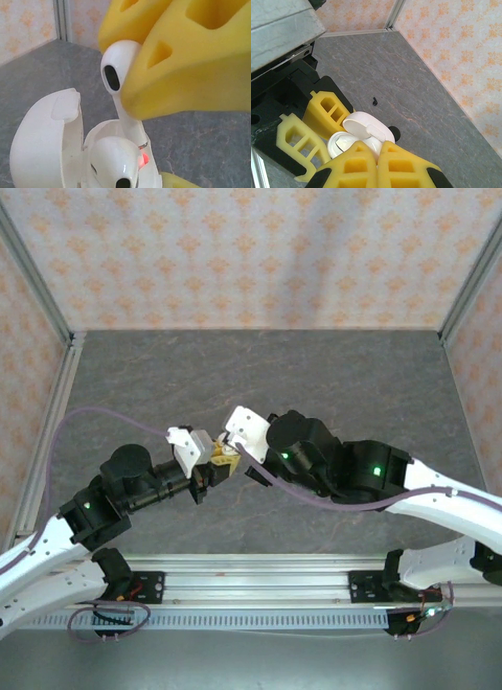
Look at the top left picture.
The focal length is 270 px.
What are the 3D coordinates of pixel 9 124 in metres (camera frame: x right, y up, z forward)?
(-0.245, -0.063, 0.557)

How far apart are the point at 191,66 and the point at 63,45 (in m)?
0.875

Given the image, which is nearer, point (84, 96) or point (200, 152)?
point (200, 152)

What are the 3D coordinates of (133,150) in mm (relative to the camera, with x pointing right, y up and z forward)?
(2, -14, 67)

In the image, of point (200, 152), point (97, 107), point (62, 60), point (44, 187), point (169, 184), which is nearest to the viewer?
point (44, 187)

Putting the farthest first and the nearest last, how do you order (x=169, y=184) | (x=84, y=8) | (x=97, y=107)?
(x=84, y=8), (x=97, y=107), (x=169, y=184)

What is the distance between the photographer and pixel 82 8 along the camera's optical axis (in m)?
0.876

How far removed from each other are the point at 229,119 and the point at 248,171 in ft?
0.480

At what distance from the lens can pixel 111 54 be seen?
0.211 ft

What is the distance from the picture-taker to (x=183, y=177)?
18.43 inches

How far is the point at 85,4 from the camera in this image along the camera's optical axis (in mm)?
864

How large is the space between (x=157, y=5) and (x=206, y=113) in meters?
0.587

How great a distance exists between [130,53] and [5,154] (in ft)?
1.634

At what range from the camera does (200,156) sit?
510 mm

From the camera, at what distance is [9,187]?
43.3 centimetres

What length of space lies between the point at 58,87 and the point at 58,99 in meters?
0.626

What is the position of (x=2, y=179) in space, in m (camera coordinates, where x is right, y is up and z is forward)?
(-0.207, -0.145, 0.444)

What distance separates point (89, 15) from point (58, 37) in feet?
0.489

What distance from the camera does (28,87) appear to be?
0.676m

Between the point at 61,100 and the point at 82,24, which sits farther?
the point at 82,24

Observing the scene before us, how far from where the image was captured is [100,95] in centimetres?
66.1

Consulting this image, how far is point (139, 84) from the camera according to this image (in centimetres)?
5.9
